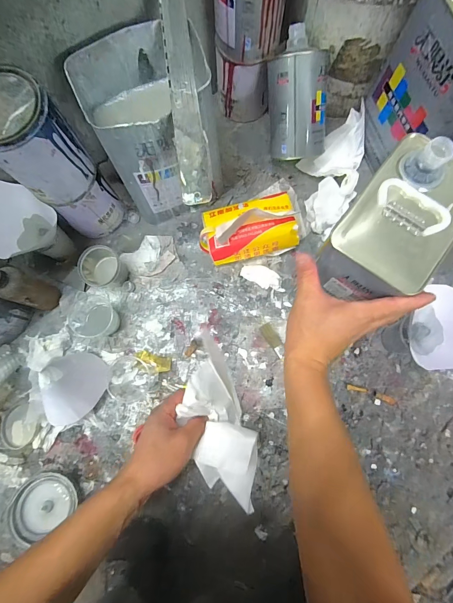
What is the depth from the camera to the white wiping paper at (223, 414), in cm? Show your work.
Opposite edges: (203, 331), (251, 513)
True span across the line of sight ~ 24.2 cm
Span in the image = sqrt((251 - 203)**2 + (513 - 331)**2) = 188 px
Focal length ~ 310 px
Distance from the camera = focal length * true span / span in the image = 310 * 24.2 / 188 = 39.9 cm
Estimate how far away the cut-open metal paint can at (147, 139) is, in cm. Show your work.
Opposite edges: (133, 24), (218, 194)
True span across the line of sight ~ 30.4 cm
Span in the image = sqrt((218 - 133)**2 + (194 - 24)**2) = 190 px
Distance from the camera = focal length * true span / span in the image = 310 * 30.4 / 190 = 49.6 cm
